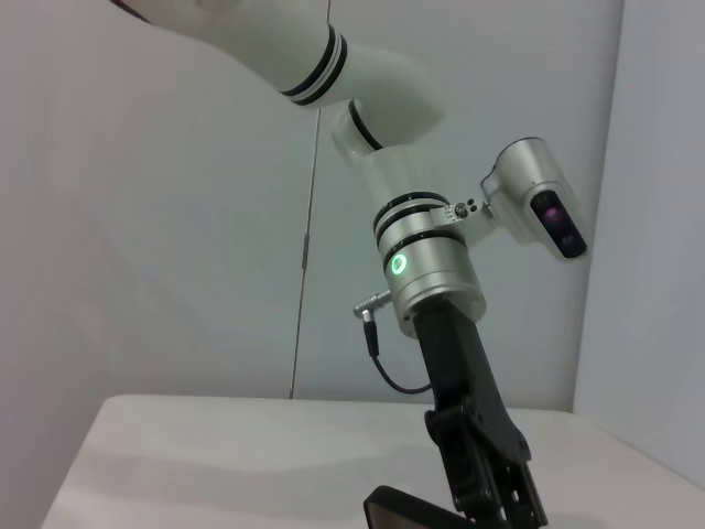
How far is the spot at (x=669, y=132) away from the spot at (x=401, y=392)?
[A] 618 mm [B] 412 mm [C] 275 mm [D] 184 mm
B
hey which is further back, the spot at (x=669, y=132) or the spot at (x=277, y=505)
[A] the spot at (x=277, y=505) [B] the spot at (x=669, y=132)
B
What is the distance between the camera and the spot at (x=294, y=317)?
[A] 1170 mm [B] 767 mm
B
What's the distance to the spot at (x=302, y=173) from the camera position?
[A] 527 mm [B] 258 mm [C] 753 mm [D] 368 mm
C
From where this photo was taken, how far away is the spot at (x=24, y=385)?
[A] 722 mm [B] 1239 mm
A
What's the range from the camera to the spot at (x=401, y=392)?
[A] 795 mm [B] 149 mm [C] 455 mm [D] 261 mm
A
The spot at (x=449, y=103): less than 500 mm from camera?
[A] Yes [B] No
B
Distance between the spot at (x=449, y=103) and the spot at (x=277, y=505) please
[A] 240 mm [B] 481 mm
B
